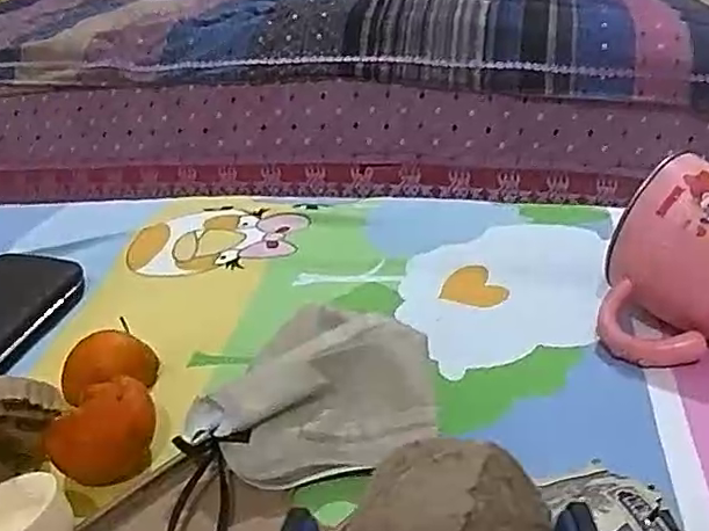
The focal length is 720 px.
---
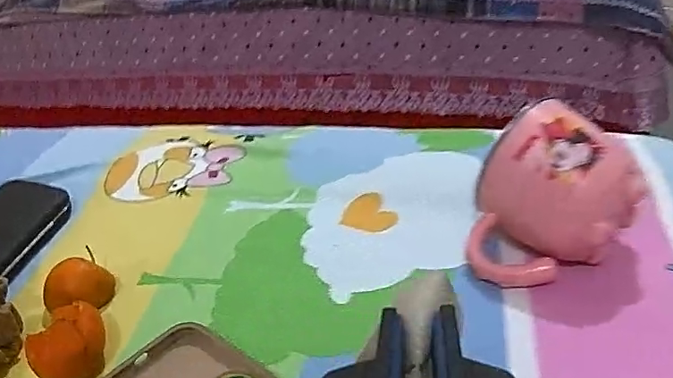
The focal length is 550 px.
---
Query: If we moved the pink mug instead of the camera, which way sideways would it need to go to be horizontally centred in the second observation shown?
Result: Left.
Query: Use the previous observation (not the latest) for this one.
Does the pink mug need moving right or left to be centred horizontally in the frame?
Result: Left.
